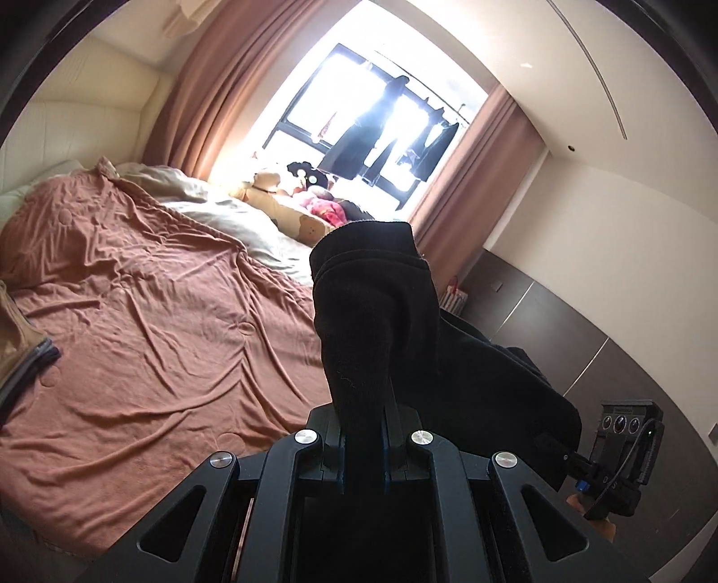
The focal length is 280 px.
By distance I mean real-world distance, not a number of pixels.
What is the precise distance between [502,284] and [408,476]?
7.179ft

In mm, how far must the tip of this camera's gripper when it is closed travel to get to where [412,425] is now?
46

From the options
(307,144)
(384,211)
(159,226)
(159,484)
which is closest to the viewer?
(159,484)

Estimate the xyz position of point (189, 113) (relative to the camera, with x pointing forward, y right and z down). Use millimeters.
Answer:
(1048, -981, -1132)

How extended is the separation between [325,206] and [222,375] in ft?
5.473

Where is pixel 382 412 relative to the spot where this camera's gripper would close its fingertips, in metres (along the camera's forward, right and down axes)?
(-0.037, 0.008, 0.002)

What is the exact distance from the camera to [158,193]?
2.786 ft

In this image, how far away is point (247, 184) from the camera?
1497 millimetres

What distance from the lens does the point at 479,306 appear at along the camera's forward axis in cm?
205.8

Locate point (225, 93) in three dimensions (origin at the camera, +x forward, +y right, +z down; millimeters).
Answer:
(1054, -760, -1228)

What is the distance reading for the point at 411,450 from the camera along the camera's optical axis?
0.076m

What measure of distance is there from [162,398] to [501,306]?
2.069m

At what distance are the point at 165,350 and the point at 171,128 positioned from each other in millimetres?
1420

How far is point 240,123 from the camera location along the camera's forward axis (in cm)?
127.3

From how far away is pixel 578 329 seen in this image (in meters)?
1.301

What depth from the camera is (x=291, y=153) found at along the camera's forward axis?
2159mm

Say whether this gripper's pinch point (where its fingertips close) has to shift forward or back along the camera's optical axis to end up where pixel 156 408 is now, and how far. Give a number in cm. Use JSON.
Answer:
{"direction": "forward", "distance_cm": 24.9}

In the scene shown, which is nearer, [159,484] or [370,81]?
[159,484]

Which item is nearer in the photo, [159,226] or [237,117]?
[159,226]

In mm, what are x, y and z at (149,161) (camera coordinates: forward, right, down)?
(1104, -1259, -888)

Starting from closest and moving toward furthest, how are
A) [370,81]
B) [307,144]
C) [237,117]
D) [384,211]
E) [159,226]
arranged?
[159,226], [237,117], [370,81], [307,144], [384,211]

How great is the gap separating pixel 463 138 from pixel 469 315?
1.388 metres

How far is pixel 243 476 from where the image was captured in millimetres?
64

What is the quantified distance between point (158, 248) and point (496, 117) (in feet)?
7.328

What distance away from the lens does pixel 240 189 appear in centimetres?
147.6

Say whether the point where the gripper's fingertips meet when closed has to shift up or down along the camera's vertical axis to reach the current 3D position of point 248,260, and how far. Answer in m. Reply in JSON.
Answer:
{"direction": "up", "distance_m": 0.245}

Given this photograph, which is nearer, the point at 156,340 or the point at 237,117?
the point at 156,340
